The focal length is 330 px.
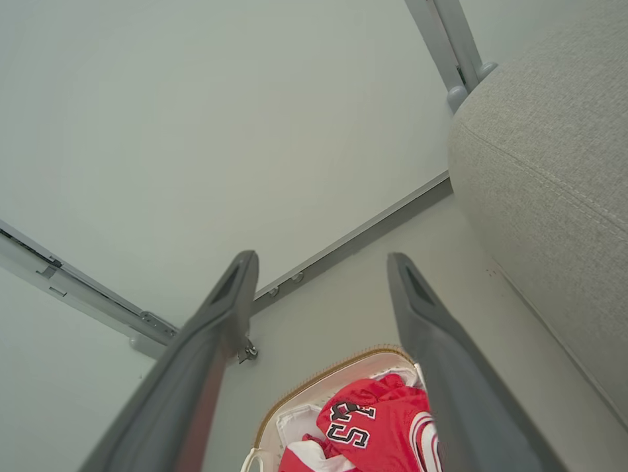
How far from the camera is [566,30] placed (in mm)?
338

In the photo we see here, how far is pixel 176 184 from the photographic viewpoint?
2.426 ft

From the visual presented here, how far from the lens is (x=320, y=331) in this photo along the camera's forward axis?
792 mm

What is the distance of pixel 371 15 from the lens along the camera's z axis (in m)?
0.595

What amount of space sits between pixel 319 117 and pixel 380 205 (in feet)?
0.843

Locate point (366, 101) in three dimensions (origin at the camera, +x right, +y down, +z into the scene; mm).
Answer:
(106, -272, 671)

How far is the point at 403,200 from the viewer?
0.797 meters

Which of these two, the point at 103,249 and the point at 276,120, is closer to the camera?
the point at 276,120

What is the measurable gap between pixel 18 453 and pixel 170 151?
62.9cm

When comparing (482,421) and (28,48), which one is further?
(28,48)

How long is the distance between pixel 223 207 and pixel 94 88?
33.1 cm

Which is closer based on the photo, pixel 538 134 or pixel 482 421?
pixel 482 421

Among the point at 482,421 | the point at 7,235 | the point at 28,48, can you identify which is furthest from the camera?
the point at 7,235

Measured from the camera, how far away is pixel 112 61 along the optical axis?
1.937 feet

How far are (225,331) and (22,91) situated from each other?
787mm

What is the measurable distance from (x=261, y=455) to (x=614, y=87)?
610 millimetres

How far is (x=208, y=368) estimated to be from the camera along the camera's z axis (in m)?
0.072

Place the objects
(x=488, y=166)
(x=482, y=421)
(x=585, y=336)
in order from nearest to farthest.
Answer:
(x=482, y=421), (x=585, y=336), (x=488, y=166)

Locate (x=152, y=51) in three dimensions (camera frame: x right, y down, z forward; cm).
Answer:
(-29.1, -33.2, 59.2)

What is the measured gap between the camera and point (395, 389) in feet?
1.530

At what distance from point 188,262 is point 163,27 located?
1.708 ft

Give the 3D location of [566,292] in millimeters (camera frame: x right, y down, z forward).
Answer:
(209, 46, 261)

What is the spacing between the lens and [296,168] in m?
0.736
